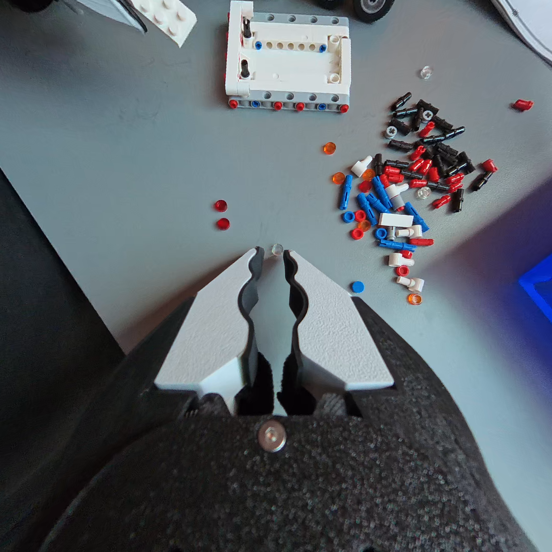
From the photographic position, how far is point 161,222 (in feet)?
0.526

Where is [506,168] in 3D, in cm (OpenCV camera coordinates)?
(17.0, -7.9, 17.0)

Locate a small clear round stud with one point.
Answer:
(277, 249)

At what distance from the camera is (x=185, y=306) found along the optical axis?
90 mm

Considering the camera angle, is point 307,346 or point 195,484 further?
point 307,346

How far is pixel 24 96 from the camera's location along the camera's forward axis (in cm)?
16.9

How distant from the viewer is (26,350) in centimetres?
13.7

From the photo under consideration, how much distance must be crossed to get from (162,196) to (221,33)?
5.39 inches

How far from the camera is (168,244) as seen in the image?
159 mm

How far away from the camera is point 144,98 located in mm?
171

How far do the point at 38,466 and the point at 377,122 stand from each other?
0.313 m

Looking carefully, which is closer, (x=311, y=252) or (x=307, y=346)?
(x=307, y=346)

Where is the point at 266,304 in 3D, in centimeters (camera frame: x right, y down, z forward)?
(-0.6, 1.9, 15.5)

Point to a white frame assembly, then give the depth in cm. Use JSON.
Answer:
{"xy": [286, 59], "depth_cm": 17.4}

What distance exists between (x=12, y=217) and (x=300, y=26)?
0.243 meters

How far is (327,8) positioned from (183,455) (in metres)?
0.287

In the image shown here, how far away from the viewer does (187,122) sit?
0.556 ft

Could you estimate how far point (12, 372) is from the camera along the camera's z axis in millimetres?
131

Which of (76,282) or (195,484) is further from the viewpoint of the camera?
(76,282)
